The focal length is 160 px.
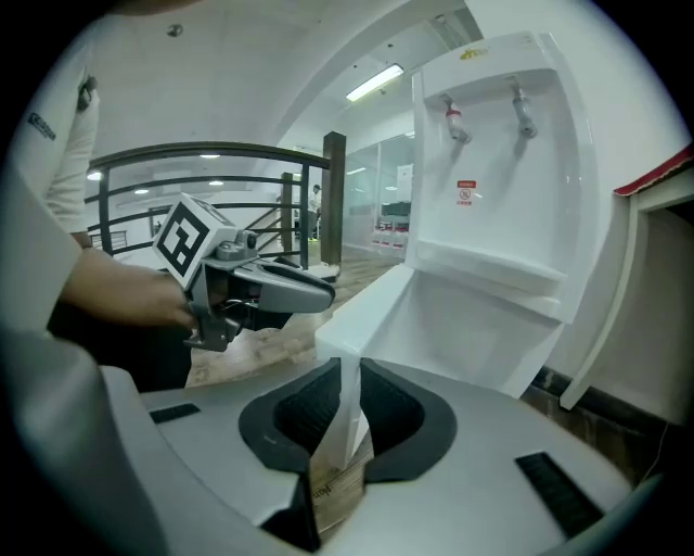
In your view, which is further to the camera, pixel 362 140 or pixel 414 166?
pixel 362 140

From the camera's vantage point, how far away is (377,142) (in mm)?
2824

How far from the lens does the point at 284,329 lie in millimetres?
734

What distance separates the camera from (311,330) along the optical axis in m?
0.75

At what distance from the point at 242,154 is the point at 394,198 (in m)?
2.77

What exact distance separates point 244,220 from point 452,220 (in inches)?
102.67

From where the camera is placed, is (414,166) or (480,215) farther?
(414,166)

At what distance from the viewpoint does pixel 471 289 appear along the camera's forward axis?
9.66 inches

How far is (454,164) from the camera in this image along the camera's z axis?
0.741 ft

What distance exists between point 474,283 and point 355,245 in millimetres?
3866

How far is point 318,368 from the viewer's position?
0.300 ft

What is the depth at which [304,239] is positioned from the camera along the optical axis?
125.1 centimetres

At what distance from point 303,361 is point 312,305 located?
498 millimetres

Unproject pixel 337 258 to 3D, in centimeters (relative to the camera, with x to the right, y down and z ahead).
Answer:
(-12.1, -20.2, 148.5)

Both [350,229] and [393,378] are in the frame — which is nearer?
[393,378]

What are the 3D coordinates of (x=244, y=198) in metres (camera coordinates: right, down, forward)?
(-1.534, -1.195, 1.968)

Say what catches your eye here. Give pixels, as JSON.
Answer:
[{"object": "water dispenser", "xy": [509, 163]}]

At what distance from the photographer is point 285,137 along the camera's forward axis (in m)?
2.68
